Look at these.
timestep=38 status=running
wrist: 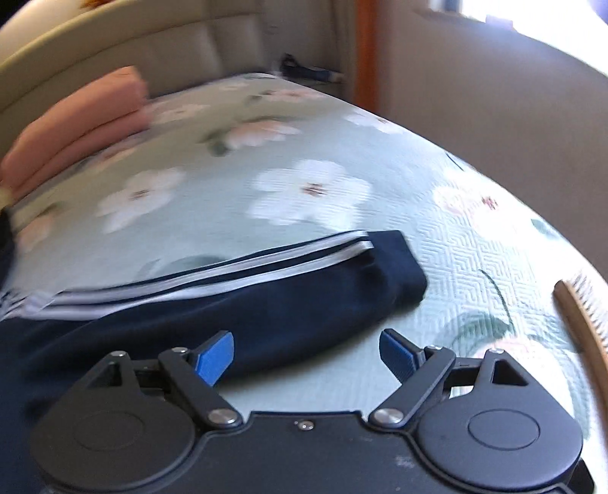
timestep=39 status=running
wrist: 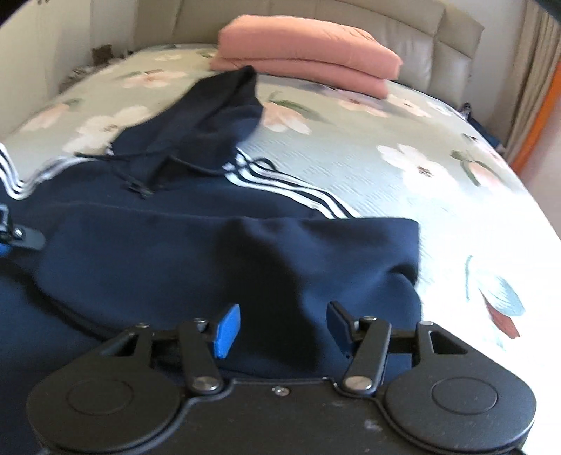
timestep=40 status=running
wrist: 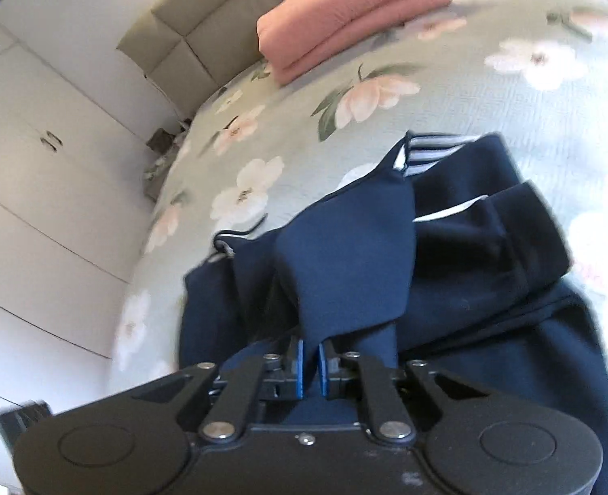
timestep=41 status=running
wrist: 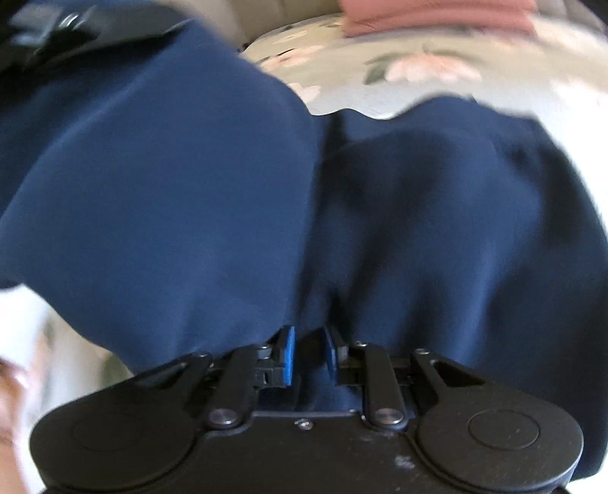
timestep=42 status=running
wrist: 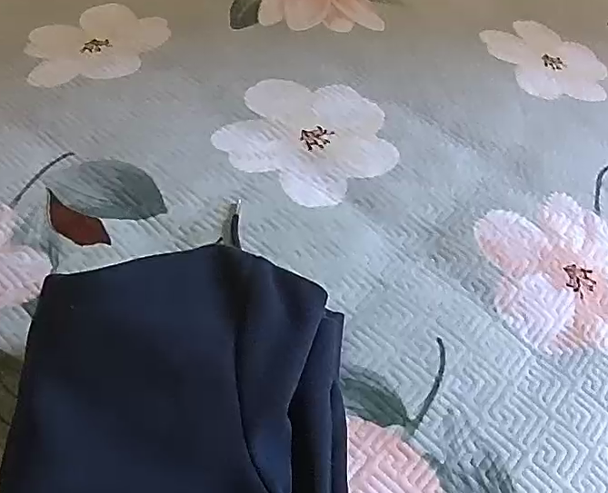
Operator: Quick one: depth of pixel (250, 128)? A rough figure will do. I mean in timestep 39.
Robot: 354 mm.
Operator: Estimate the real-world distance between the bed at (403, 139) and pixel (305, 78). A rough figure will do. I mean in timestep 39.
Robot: 400 mm.
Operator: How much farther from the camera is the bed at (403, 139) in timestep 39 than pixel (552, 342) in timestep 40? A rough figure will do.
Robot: 359 mm.
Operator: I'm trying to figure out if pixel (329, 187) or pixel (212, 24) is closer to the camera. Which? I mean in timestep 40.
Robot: Pixel (329, 187).
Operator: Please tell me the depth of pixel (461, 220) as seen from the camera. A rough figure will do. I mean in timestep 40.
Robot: 299 mm.
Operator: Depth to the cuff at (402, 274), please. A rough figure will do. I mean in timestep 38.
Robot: 298 mm.
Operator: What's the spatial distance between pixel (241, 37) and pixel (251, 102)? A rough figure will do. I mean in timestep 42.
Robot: 142 mm.
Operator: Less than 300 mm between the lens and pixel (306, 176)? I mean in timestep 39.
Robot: No.
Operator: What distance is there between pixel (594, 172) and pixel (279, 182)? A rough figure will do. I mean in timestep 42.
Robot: 380 mm.
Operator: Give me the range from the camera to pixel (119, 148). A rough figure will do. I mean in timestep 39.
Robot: 303 mm.
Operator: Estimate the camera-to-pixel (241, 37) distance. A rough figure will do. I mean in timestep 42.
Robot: 863 mm.
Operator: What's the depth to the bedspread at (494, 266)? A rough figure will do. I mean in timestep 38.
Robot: 336 mm.
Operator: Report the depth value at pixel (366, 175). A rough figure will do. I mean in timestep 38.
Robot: 485 mm.
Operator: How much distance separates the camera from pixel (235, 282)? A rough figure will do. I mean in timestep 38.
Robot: 319 mm.
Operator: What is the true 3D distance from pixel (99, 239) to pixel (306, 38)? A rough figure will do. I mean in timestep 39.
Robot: 800 mm.
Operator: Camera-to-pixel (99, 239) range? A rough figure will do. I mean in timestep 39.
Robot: 171 mm.
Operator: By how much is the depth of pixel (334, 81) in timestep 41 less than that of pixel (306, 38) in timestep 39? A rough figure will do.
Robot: 162 mm.
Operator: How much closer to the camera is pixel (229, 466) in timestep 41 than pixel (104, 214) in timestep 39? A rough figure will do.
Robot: 138 mm.
